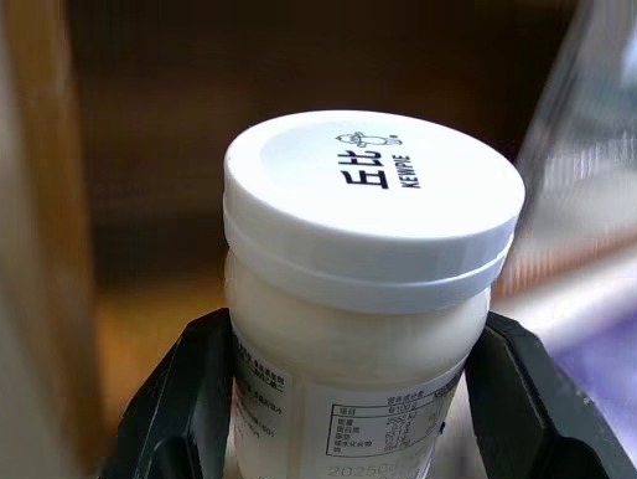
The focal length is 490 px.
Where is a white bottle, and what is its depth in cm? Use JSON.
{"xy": [369, 222], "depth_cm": 6.5}
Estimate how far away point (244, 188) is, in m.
0.07
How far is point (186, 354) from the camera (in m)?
0.08
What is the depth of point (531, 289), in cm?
25.4
